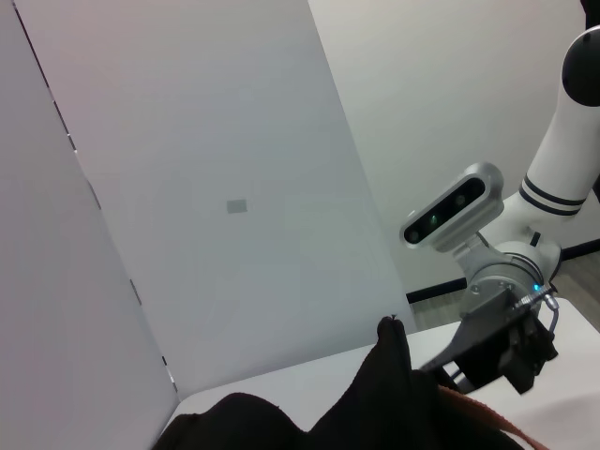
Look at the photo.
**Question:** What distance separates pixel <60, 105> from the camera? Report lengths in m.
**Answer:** Somewhere near 0.856 m.

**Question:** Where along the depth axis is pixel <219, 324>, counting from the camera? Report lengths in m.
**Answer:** Looks like 0.922 m.

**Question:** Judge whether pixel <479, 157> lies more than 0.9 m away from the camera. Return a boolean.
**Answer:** true

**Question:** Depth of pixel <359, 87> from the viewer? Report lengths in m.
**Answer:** Looks like 2.177 m.

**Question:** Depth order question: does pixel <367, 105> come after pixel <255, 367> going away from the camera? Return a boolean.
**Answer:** true

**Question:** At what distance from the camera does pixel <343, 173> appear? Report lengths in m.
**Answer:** Depth: 0.855 m.

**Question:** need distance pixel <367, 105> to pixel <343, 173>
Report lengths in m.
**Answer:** approx 1.408 m

